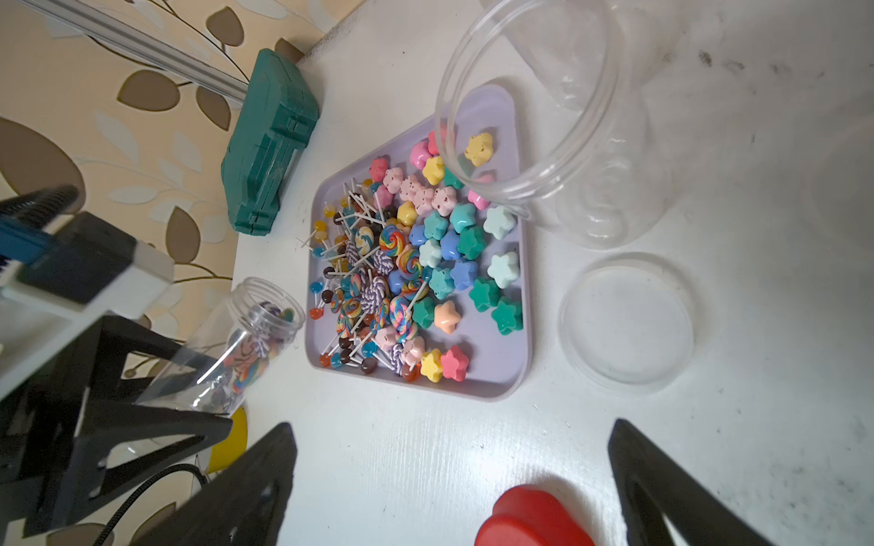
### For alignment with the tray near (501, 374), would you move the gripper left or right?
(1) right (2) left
1

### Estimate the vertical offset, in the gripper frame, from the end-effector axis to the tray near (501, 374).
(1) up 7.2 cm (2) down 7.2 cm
2

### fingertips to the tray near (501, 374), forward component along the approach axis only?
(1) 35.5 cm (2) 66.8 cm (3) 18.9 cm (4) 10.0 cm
4

